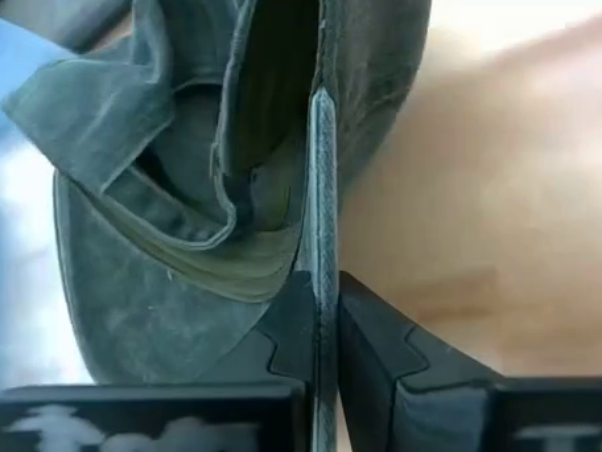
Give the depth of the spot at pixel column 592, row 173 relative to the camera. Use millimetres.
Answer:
It's about 145 mm away.
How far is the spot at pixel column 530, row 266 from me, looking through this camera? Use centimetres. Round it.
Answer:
About 15 cm from the camera.
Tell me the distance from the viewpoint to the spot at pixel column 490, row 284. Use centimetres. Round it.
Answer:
Roughly 16 cm from the viewpoint.
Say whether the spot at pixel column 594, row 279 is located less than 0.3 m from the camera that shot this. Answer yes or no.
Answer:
yes
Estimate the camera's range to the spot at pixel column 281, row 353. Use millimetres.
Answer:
About 66 mm from the camera.
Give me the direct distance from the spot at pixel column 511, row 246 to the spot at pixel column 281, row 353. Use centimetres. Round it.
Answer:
Just about 12 cm.
